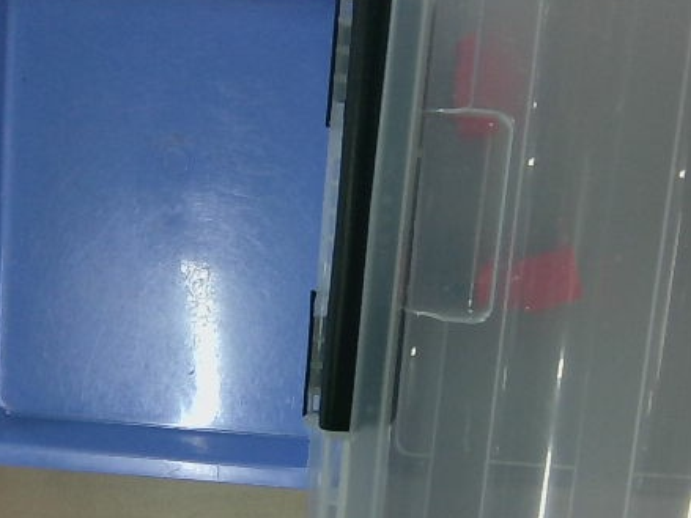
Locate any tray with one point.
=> (155, 222)
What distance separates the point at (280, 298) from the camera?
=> Around 0.47 metres.
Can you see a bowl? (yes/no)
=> No.
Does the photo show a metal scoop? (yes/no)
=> No.
